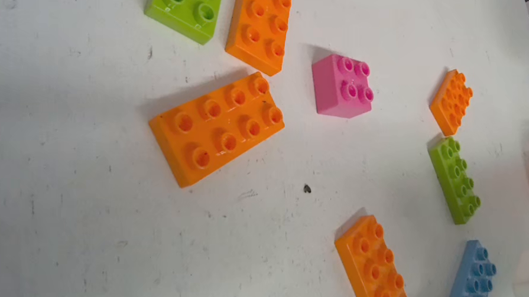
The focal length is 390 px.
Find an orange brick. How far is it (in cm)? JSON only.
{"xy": [217, 127], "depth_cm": 18.7}
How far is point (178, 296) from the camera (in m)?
0.166
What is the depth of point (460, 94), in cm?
37.4
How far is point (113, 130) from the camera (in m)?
0.164
